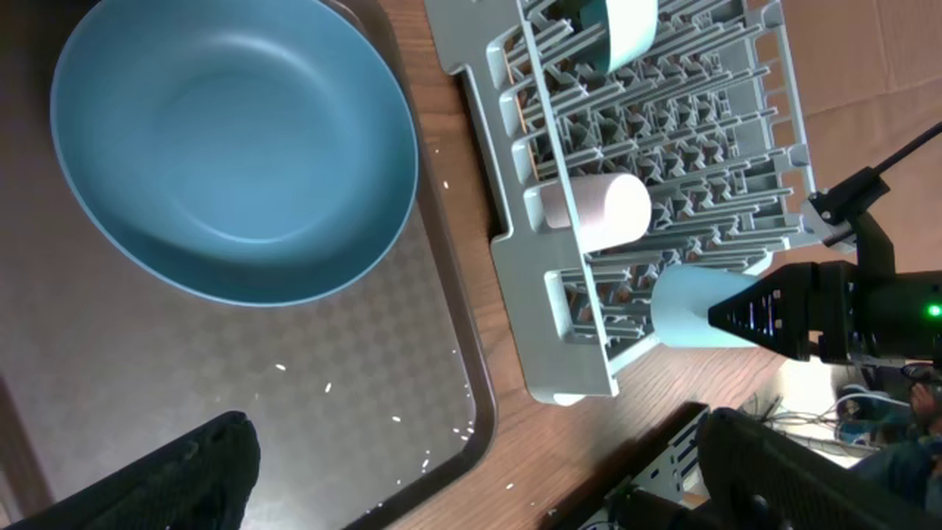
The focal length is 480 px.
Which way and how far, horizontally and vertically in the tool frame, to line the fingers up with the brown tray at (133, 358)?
0.202 m left, 0.101 m down
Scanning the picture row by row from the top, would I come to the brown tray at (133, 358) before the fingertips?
yes
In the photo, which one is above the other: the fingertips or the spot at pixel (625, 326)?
the spot at pixel (625, 326)
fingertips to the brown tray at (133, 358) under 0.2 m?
no
